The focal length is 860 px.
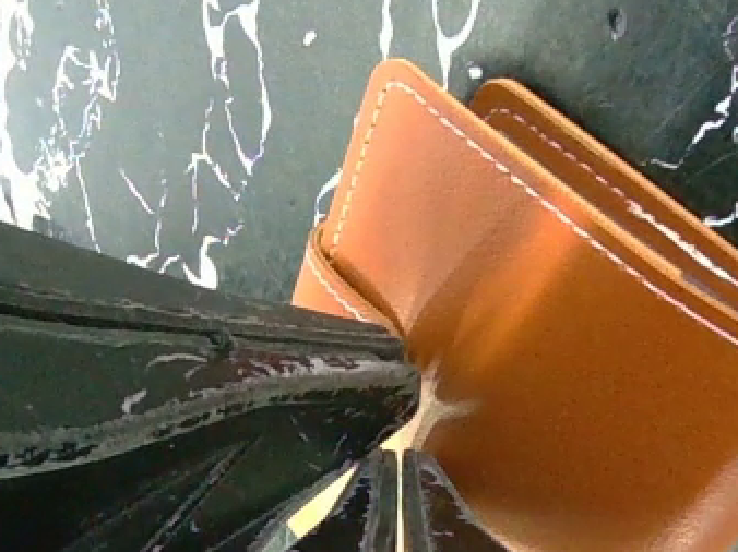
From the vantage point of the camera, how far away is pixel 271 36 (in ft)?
0.562

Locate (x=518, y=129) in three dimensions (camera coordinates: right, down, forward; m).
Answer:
(0.022, -0.022, 0.129)

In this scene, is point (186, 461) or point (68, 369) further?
point (186, 461)

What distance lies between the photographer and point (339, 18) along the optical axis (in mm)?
157

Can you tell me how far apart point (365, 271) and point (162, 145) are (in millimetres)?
86

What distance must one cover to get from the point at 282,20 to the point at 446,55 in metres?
0.041

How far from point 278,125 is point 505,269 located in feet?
0.237

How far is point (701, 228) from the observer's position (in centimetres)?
11.3

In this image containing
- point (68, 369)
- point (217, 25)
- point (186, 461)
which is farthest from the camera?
point (217, 25)

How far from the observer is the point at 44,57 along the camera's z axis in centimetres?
24.0

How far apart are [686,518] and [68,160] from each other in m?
0.195

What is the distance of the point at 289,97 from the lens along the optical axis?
6.76 inches

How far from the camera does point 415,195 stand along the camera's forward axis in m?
0.132

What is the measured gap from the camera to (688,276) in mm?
108

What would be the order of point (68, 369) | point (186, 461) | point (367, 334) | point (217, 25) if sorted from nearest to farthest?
point (68, 369) < point (186, 461) < point (367, 334) < point (217, 25)

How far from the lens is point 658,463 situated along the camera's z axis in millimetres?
110

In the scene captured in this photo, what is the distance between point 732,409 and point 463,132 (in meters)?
0.053

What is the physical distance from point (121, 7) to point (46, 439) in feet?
0.514

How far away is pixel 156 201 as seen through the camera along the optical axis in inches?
8.50

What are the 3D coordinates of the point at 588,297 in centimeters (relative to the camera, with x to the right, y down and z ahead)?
(2.9, 0.3, 11.2)

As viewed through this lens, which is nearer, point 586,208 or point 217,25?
point 586,208

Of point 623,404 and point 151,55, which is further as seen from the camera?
point 151,55

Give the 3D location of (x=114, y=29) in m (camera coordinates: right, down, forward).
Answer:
(-0.060, -0.058, 0.211)
